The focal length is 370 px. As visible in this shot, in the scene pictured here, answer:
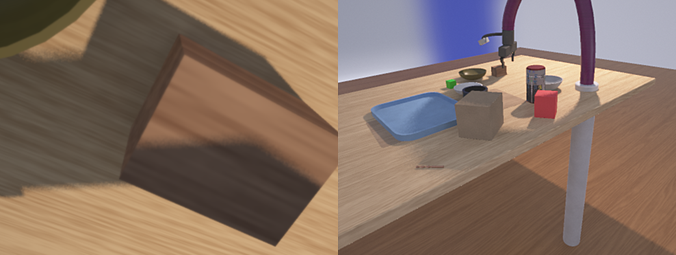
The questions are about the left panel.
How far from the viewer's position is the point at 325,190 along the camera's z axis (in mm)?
171

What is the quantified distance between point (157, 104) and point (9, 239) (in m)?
0.118

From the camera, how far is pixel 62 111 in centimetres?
15.6

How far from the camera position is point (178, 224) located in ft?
0.582

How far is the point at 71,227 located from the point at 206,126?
101mm

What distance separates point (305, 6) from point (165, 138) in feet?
0.258

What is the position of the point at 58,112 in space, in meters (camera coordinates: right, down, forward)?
(-0.046, -0.006, 0.156)

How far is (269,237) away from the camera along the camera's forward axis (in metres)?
0.126

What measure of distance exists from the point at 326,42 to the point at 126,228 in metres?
0.122

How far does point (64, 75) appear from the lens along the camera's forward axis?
150 millimetres

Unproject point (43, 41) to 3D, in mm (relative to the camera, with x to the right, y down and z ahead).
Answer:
(-37, -25, 111)

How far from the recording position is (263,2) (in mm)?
140

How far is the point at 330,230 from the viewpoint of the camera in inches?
7.08

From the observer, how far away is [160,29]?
14.4 centimetres

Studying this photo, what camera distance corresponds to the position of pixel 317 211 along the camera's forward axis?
0.176 m

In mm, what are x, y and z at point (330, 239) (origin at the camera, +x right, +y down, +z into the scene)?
(82, 57, 182)
